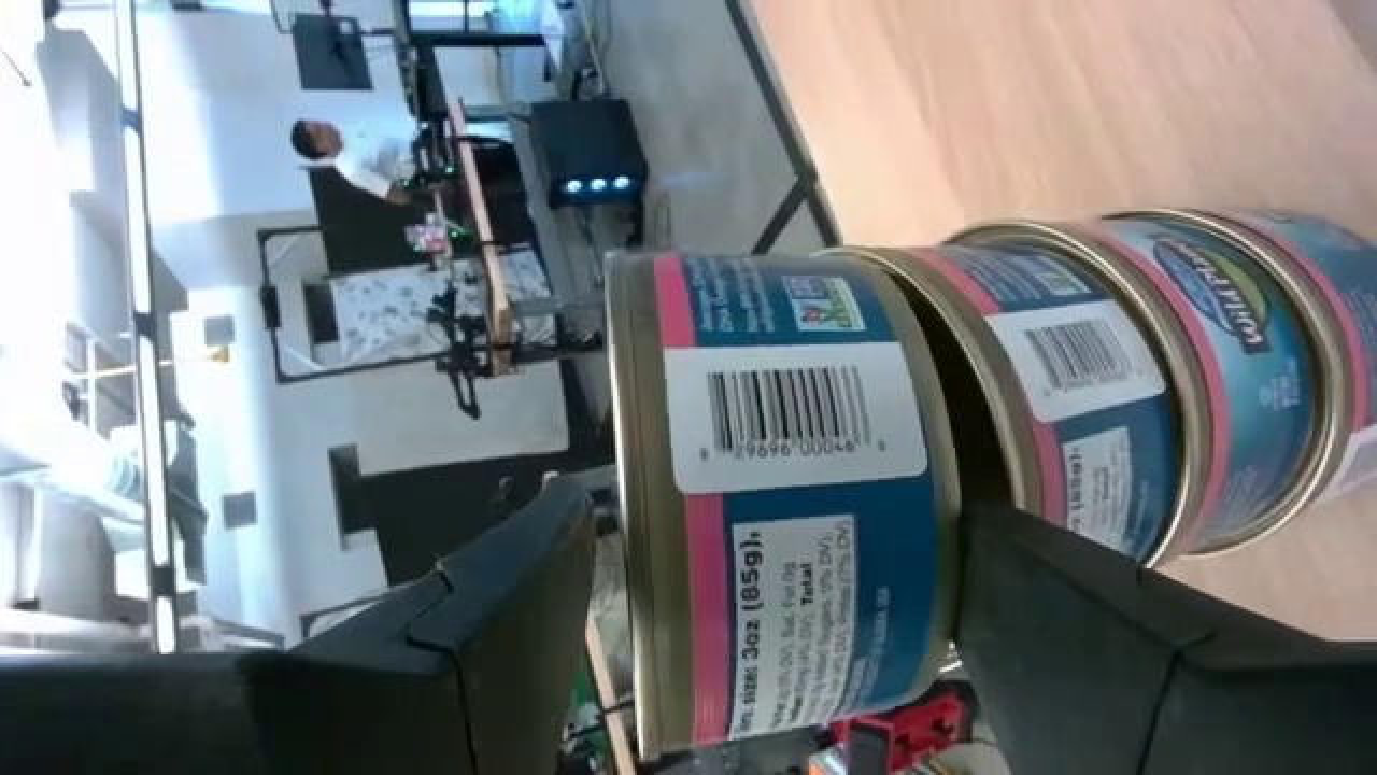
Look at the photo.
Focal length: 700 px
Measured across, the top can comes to 4.4 centimeters.
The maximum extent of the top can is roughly 6.8 centimeters.
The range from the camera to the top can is 8.6 centimeters.
